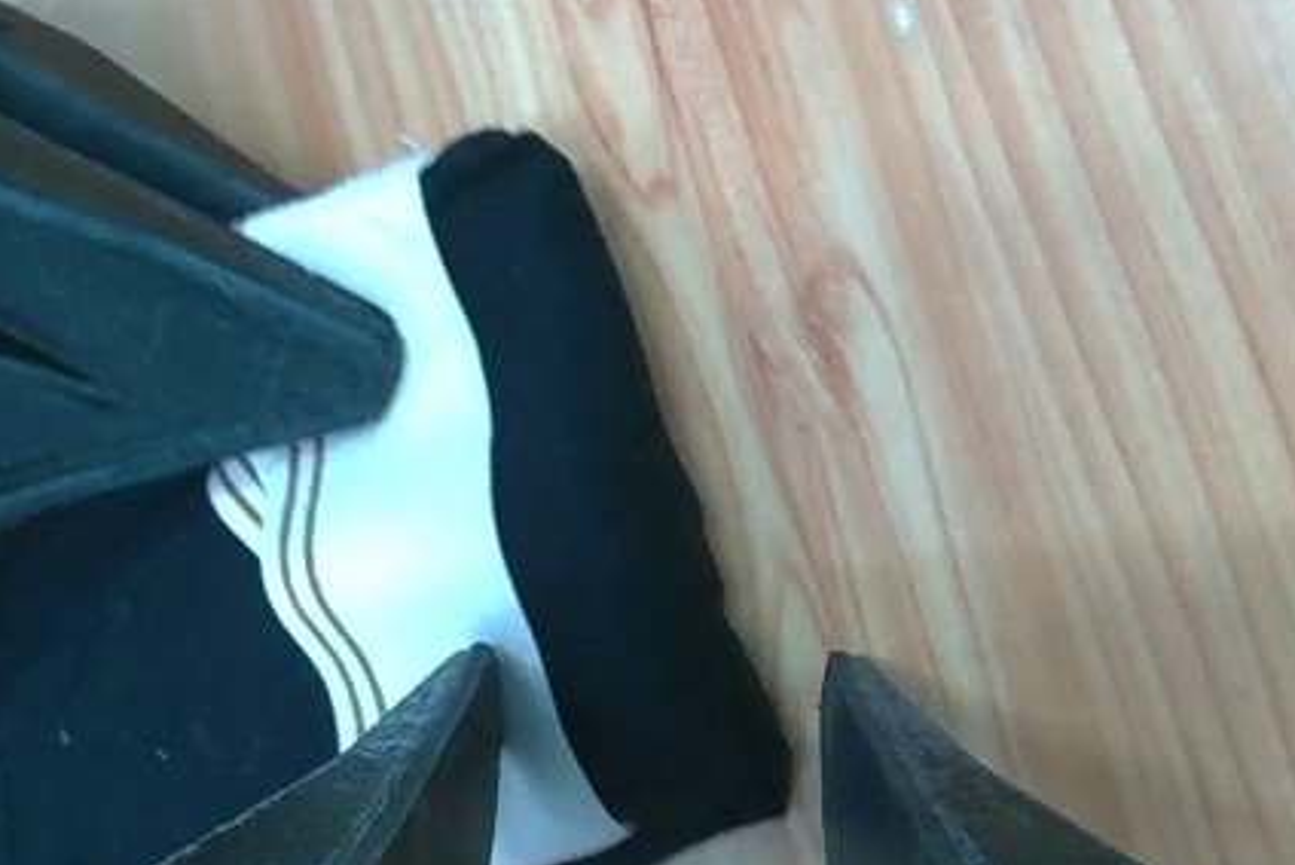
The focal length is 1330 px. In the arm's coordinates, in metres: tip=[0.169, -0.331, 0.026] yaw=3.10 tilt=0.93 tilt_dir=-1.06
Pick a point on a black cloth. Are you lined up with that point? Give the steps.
Black cloth: at (87, 701)
Going straight down, the gripper lands at: (693, 667)
Error right in the image: about -0.112 m
Error up in the image: about -0.022 m
Image right, in the arm's axes = (cos(yaw), sin(yaw)) = (cos(3.10), sin(3.10)) = (-0.999, 0.042)
Image up, in the arm's axes = (-sin(yaw), cos(yaw)) = (-0.042, -0.999)
Move = error right * image right + error up * image up = -0.112 * (-0.999, 0.042) + (-0.022) * (-0.042, -0.999) = (0.113, 0.017) m
Goal = tip + move = (0.169, -0.331) + (0.113, 0.017) = (0.282, -0.314) m
Length of the move = sqrt(0.113^2 + 0.017^2) = 0.114 m
Lined up (within 0.02 m)? 0.114 >= 0.02, so no
